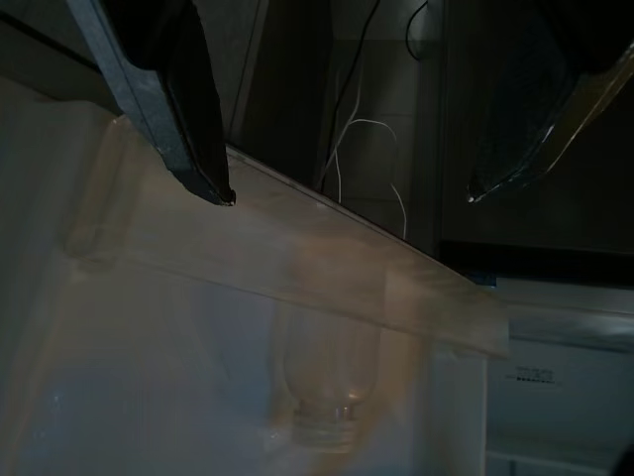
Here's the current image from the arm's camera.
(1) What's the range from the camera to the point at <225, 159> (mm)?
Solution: 106 mm
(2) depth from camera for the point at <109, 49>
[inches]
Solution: 2.4 in
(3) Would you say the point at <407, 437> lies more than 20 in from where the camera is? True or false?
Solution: False
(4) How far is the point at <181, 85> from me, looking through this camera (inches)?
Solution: 2.8 in
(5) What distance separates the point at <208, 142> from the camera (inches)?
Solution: 3.5 in
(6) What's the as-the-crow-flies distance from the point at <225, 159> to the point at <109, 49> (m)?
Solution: 0.046 m
